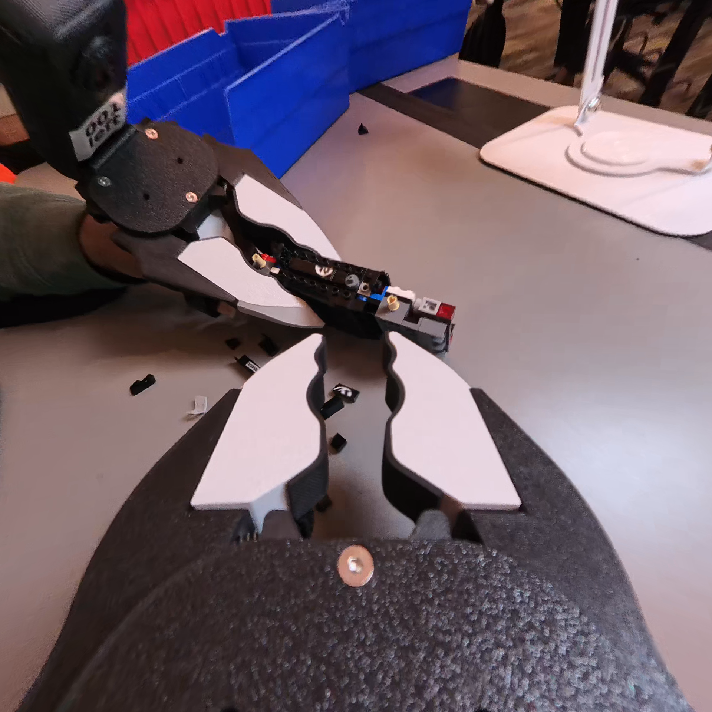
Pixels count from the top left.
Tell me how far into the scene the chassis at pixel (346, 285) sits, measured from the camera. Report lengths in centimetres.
Depth: 17.2 cm.
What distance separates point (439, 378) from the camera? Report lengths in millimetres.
99 mm from the camera.
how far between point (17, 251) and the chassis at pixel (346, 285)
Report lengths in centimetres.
Just about 23.9 cm.
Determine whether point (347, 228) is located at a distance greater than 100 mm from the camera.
Yes.
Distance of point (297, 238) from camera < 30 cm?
Yes.
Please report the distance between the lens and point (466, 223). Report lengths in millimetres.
Depth: 282 mm.
